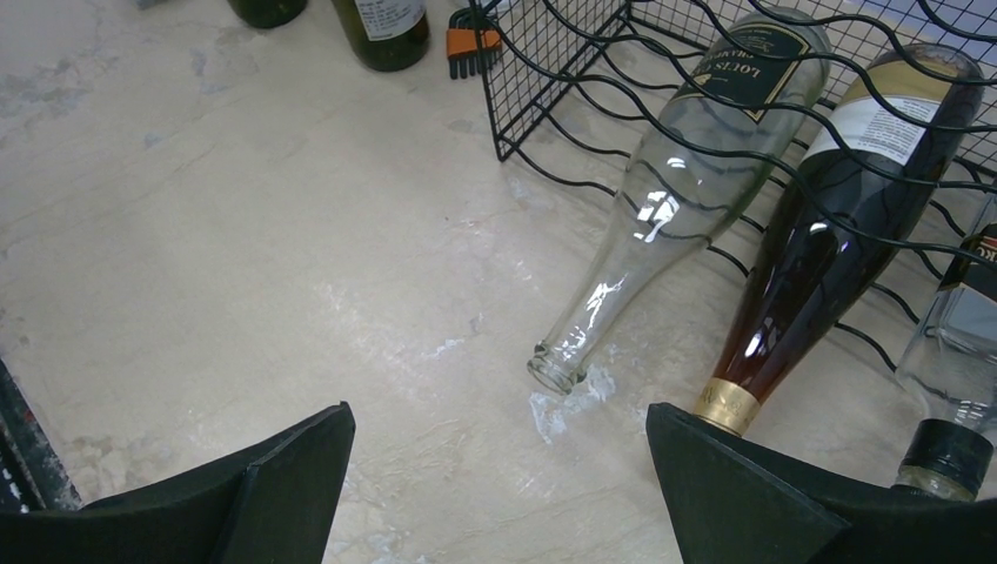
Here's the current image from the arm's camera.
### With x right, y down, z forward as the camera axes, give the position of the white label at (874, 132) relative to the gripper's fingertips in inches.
(8.6, -5.1, 6.0)

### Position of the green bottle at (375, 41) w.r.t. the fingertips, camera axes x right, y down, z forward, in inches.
(-4.3, -9.6, 11.0)

